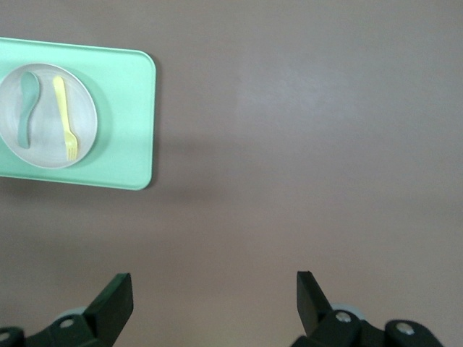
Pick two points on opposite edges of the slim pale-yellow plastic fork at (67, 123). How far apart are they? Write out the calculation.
Physical size ≈ 16.1 cm
Edge pixels: (58, 76), (74, 160)
Apparent size = √((74 - 58)² + (160 - 76)²) = 86 px
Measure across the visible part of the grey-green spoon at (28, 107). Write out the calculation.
Physical size ≈ 14.7 cm
Edge pixels: (26, 148), (31, 72)
Apparent size = √((31 - 26)² + (148 - 72)²) = 76 px
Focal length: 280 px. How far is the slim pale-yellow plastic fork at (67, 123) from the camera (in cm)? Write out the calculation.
Depth = focal length · physical size / apparent size = 280 · 16.1 / 86 = 52.4 cm
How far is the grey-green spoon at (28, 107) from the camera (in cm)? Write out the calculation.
Depth = focal length · physical size / apparent size = 280 · 14.7 / 76 = 54.2 cm
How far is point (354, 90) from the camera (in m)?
0.52
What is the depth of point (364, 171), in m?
0.55
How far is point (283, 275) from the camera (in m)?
0.60
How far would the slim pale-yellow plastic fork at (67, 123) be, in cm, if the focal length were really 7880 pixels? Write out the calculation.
Depth = focal length · physical size / apparent size = 7880 · 16.1 / 86 = 1475.2 cm
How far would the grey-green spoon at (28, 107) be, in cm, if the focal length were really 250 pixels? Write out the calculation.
Depth = focal length · physical size / apparent size = 250 · 14.7 / 76 = 48.4 cm
